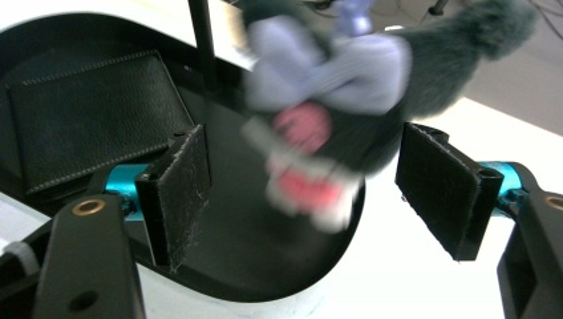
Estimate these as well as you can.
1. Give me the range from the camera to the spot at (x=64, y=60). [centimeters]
The distance between the lens and the spot at (x=64, y=60) is 24.1 cm.
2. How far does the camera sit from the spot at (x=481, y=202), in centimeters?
The spot at (x=481, y=202) is at a depth of 7.5 cm.
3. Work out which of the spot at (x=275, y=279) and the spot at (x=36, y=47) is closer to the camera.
Comparing the spot at (x=275, y=279) and the spot at (x=36, y=47), the smaller distance from the camera belongs to the spot at (x=275, y=279).
